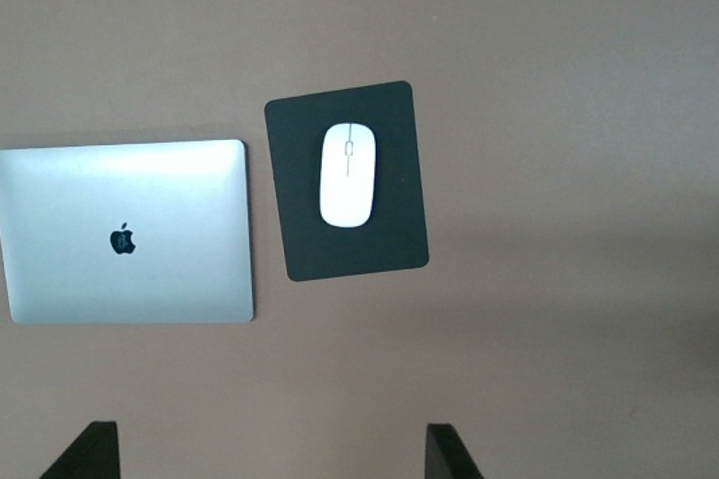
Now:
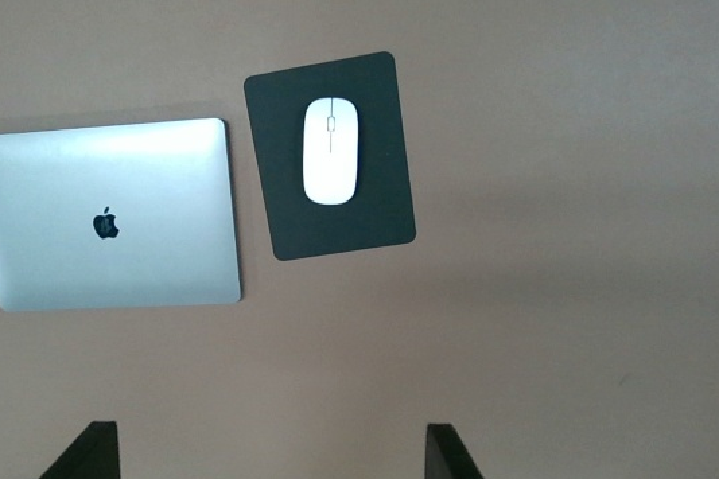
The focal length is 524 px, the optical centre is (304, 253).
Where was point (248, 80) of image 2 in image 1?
[269, 103]
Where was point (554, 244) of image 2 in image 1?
[564, 272]
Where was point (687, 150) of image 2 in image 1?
[695, 184]
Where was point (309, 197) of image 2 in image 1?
[324, 219]
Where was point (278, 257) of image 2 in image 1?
[291, 278]
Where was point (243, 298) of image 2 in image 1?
[254, 317]
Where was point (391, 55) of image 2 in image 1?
[409, 85]
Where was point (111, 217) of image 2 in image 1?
[128, 233]
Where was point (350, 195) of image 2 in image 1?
[365, 219]
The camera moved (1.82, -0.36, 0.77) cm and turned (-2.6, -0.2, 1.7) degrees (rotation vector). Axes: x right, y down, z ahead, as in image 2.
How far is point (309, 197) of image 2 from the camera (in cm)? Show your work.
Same point in image 1: (324, 219)
Lens distortion: small
Without the rotation = (324, 219) rotated by (2.6, 0.2, -1.7) degrees = (325, 194)
Parallax in x = 325 - 309 = 16 px
Pixels from centre = 325 - 304 = 21 px
Depth = (focal length * move right - pixels from centre * move ahead) / parallax = (524 * 1.82 - 21 * 0.77) / 16 = (953.68 - 16.17) / 16 = 937.51 / 16 = 58.6 cm
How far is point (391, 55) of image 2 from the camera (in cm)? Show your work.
Same point in image 1: (409, 85)
Lens distortion: small
Without the rotation = (409, 85) rotated by (2.6, 0.2, -1.7) degrees = (407, 55)
Parallax in x = 407 - 391 = 16 px
Pixels from centre = 407 - 304 = 103 px
Depth = (focal length * move right - pixels from centre * move ahead) / parallax = (524 * 1.82 - 103 * 0.77) / 16 = (953.68 - 79.31) / 16 = 874.37 / 16 = 54.6 cm
